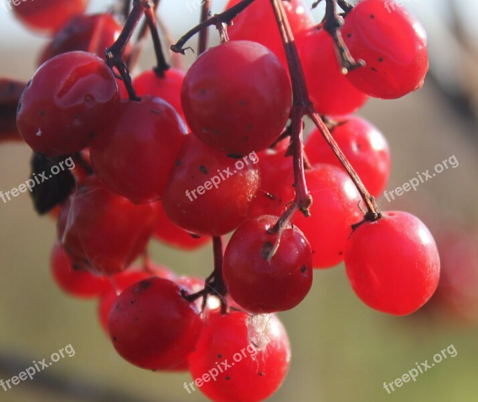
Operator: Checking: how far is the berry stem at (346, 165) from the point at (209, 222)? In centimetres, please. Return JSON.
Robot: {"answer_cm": 1.2}
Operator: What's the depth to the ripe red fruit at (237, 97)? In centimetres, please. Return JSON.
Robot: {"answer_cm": 5.6}
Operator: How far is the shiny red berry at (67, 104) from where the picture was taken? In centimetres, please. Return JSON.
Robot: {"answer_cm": 6.0}
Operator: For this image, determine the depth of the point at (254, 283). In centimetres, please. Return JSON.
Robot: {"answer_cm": 5.8}
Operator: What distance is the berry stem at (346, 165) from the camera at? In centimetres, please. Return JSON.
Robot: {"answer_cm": 6.3}
